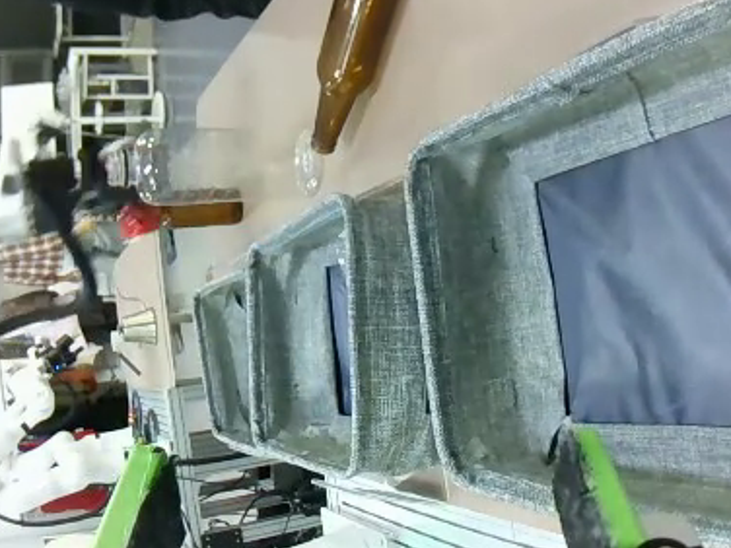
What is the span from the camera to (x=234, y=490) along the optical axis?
2525 millimetres

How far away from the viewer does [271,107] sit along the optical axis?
89.8cm

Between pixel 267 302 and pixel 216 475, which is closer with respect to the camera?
pixel 267 302

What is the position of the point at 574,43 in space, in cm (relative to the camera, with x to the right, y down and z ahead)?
(13.4, -14.7, 42.1)

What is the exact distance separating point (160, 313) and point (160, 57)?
290.4cm

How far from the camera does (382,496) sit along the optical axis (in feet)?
3.327

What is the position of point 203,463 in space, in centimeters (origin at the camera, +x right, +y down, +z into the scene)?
(-55.2, 64.9, 230.9)

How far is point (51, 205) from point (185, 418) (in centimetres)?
175.4

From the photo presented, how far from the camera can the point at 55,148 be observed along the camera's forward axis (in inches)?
31.39

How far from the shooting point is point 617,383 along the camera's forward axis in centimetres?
40.4

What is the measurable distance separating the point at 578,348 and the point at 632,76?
177 millimetres

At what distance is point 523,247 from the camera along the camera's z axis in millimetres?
467

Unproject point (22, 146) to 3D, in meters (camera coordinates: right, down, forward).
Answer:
(-0.412, -0.153, 0.771)

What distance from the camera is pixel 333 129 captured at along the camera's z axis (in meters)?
0.689

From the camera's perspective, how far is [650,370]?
0.381 m

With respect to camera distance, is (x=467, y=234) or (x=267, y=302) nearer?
(x=467, y=234)

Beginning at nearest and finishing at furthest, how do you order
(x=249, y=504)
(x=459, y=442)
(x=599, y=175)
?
(x=599, y=175) < (x=459, y=442) < (x=249, y=504)

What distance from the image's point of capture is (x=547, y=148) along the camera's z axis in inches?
16.99

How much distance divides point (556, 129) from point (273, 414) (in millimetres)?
472

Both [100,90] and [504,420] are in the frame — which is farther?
[100,90]

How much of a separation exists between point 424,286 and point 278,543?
2176 mm

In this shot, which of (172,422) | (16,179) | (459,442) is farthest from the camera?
(172,422)

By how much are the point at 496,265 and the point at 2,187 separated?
22.96 inches
